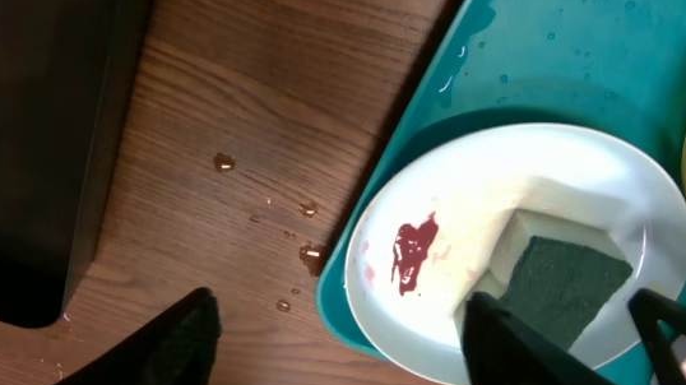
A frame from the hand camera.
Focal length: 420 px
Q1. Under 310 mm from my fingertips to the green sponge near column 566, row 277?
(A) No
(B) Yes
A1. B

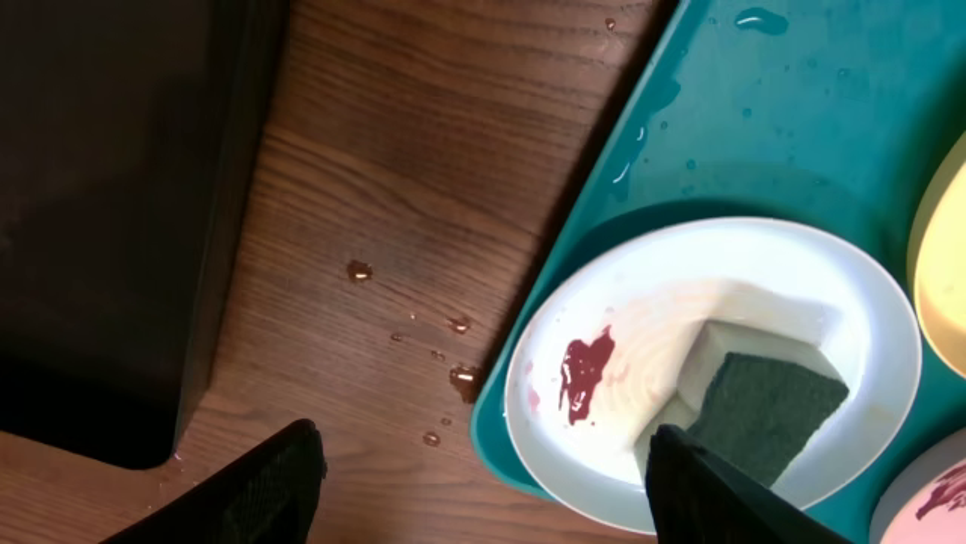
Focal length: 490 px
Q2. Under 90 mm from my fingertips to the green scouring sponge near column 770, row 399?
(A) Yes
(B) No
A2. B

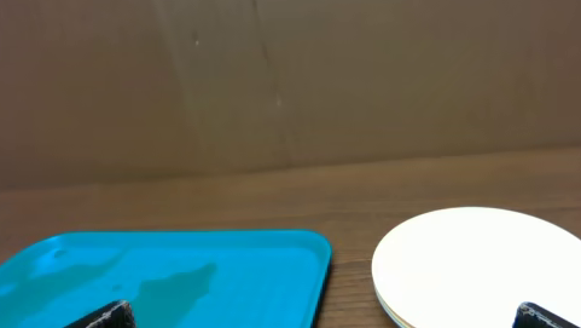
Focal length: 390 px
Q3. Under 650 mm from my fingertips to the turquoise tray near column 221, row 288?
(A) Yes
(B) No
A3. A

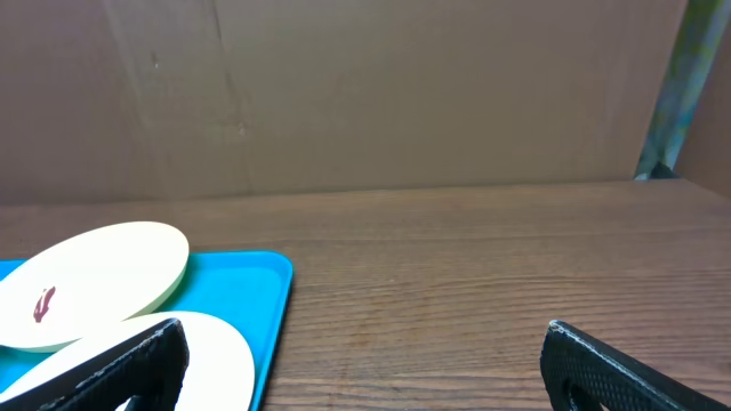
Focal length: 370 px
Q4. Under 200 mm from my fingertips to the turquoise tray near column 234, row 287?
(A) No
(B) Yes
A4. A

